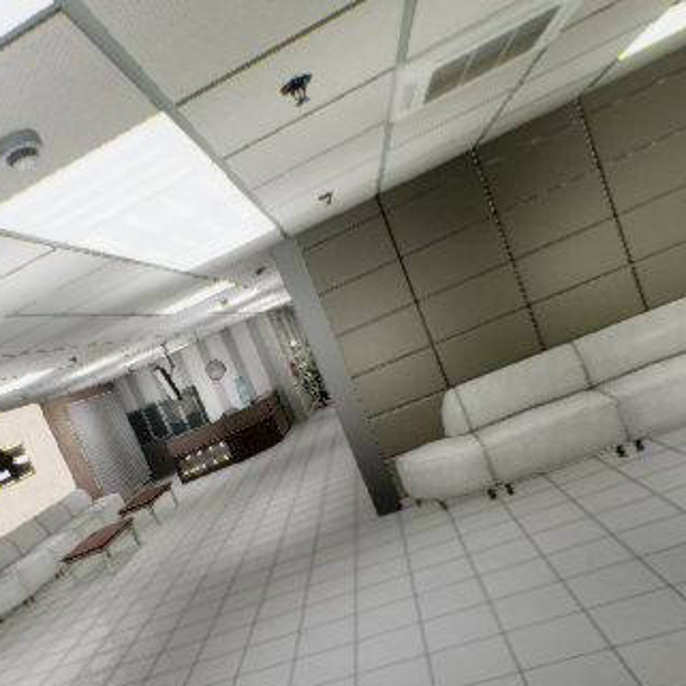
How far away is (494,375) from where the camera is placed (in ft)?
25.5

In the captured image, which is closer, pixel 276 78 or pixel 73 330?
pixel 276 78

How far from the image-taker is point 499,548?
5862 mm

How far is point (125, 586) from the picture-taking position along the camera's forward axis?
8.93 meters

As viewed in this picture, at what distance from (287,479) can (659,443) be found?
6.59 metres

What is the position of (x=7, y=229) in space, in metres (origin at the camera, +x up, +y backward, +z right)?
(0.54, -3.20, -1.60)

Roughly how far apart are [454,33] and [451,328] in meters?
4.34

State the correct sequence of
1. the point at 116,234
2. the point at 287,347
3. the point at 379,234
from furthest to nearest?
the point at 287,347, the point at 379,234, the point at 116,234

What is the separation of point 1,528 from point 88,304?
7639 millimetres

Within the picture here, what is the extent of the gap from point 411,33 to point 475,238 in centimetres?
450

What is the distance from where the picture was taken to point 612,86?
7.77 meters

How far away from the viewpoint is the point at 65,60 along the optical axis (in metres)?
2.11

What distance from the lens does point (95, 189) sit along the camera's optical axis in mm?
3284

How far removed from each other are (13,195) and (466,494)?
547cm

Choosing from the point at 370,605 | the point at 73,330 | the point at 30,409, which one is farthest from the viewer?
the point at 30,409

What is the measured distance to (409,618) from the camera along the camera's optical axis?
5.07 m

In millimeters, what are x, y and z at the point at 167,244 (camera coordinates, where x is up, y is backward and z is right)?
(720, -5226, -1334)

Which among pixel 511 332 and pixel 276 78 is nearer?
pixel 276 78

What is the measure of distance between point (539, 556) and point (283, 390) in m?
14.9

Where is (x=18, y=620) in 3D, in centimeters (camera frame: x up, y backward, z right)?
(-420, -920, -492)

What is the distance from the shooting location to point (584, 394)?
741 cm

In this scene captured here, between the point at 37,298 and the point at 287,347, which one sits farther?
the point at 287,347

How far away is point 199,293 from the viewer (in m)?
8.99
